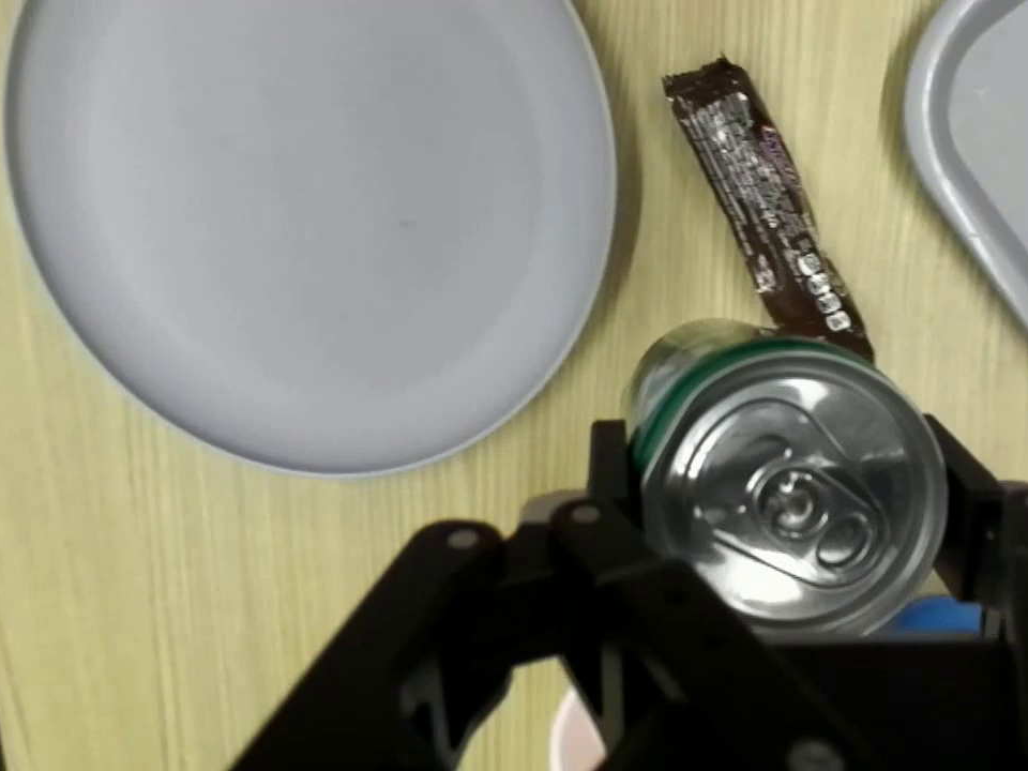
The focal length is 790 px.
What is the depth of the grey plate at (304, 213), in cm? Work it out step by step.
True size: about 26.4 cm
Edges: (26, 238), (611, 238)
Size in pixels = 611 - 26 = 585 px
Depth = focal length * true size / size in pixels = 790 * 26.4 / 585 = 35.7 cm
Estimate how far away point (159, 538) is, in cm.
37.9
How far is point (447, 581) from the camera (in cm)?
10.6
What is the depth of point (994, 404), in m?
0.34
